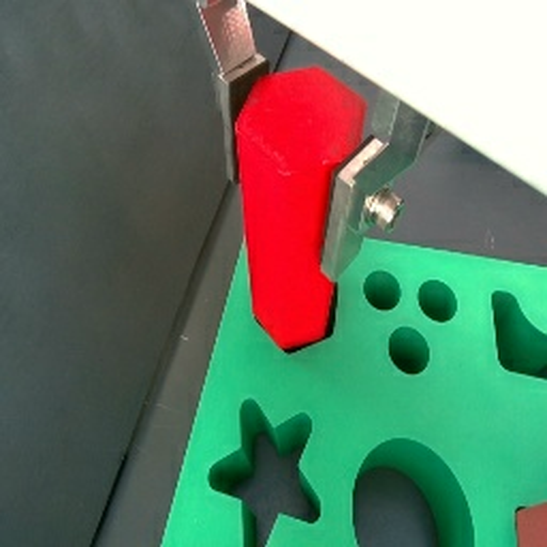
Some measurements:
Q: What's the camera's distance to the spot at pixel column 362, row 447? Measure in cm.
A: 16.7
Q: What's the camera's distance to the spot at pixel column 385, row 30? Measure in cm.
A: 7.3
Q: What's the camera's distance to the spot at pixel column 75, row 415? Measure in cm.
A: 20.7
Q: What's the camera's distance to the spot at pixel column 231, row 332? Measure in cm.
A: 20.3
Q: What's the camera's distance to the spot at pixel column 219, row 340? Measure in cm.
A: 20.1
